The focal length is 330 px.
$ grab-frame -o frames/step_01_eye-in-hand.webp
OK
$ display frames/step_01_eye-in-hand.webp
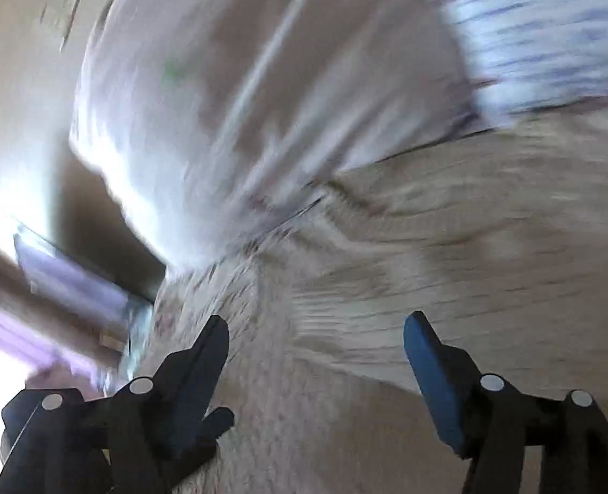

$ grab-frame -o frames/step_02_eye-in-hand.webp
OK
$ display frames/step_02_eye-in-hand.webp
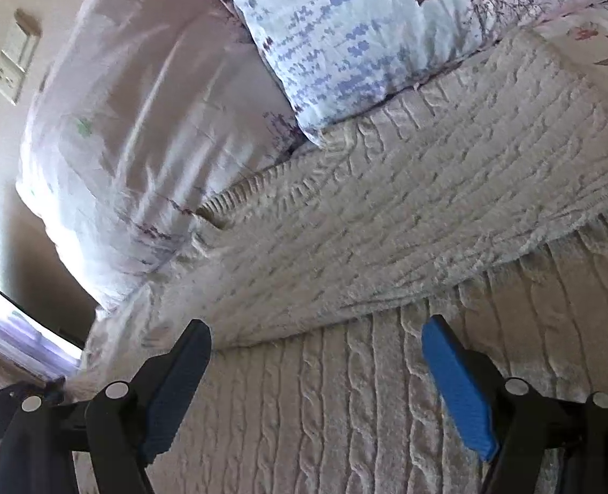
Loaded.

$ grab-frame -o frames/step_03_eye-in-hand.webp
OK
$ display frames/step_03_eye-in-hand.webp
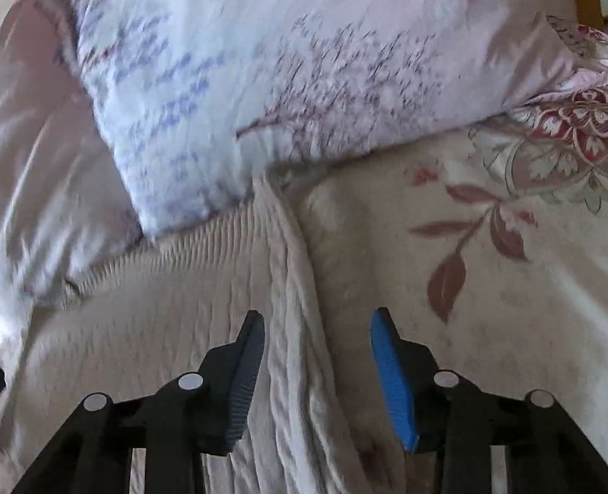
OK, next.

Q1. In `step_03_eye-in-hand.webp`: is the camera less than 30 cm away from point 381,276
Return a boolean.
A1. true

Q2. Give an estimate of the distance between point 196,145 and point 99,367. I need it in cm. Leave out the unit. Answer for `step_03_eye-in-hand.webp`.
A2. 21.0

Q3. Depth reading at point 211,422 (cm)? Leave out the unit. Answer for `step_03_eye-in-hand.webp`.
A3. 7.1

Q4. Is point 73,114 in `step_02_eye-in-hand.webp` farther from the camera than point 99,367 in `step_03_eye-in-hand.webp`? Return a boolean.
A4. true

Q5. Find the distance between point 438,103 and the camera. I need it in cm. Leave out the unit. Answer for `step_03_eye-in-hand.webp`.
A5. 18.2

